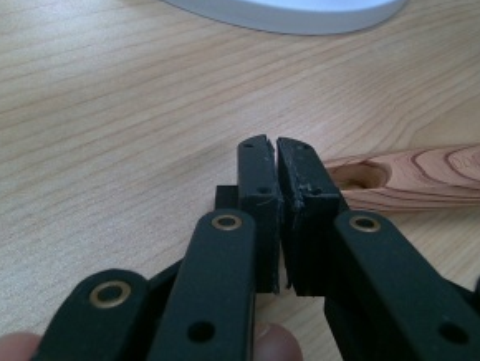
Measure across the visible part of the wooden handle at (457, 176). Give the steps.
Physical size ≈ 2.0 cm
Endpoints: (455, 146), (460, 205)
Size in pixels = √((460 - 455)² + (205 - 146)²) = 59 px
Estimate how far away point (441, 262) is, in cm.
11.8
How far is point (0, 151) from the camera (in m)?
0.100
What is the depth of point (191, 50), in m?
0.136
